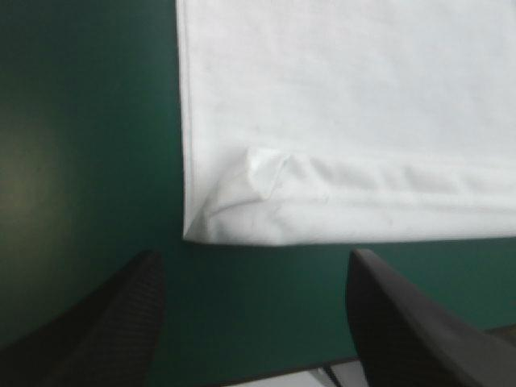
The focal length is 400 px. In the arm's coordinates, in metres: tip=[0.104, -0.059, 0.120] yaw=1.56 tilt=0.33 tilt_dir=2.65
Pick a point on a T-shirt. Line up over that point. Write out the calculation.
T-shirt: pixel (339, 121)
Where the gripper would land: (243, 247)
Offset right in the image ≈ 0.043 m
Offset up in the image ≈ 0.049 m
Image right, in the arm's axes = (cos(yaw), sin(yaw)) = (cos(1.56), sin(1.56)) = (0.011, 1.000)
Image up, in the arm's axes = (-sin(yaw), cos(yaw)) = (-1.000, 0.011)
Move = offset right × image right + offset up × image up = 0.043 × (0.011, 1.000) + 0.049 × (-1.000, 0.011) = (-0.049, 0.044) m
New position = tip + move = (0.104, -0.059) + (-0.049, 0.044) = (0.055, -0.015) m
Length of the move = √((-0.049)² + 0.044²) = 0.066 m
Lined up already (within 0.02 m)? 0.066 ≥ 0.02, so no
